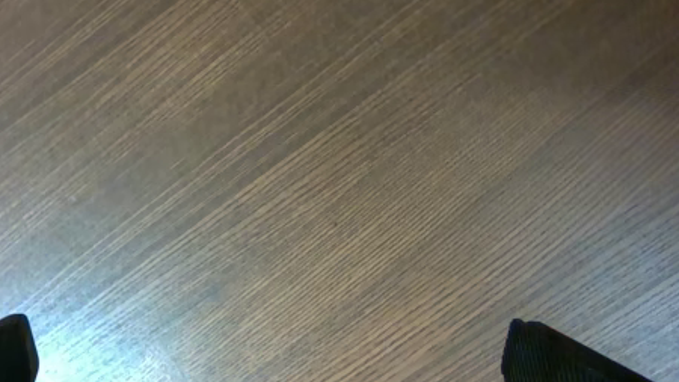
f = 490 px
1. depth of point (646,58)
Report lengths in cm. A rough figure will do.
28
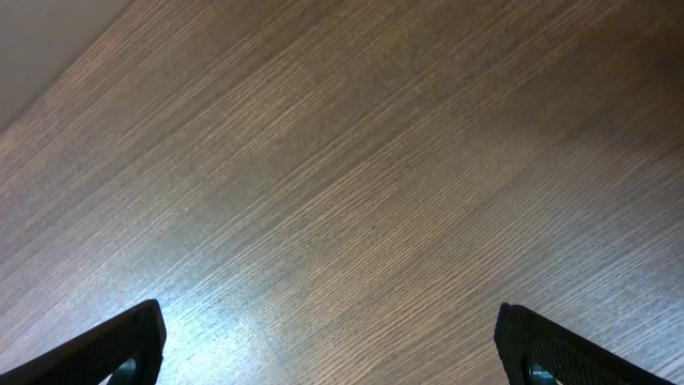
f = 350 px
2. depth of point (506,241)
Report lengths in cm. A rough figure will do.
27
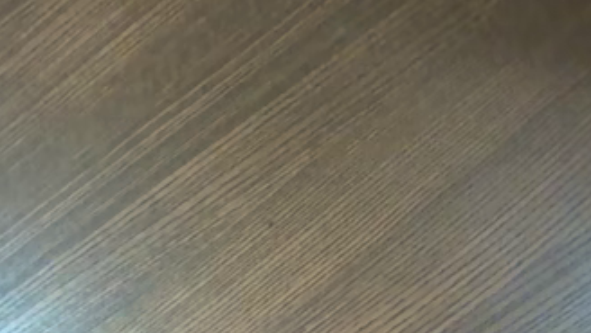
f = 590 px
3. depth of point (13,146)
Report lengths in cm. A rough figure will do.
29
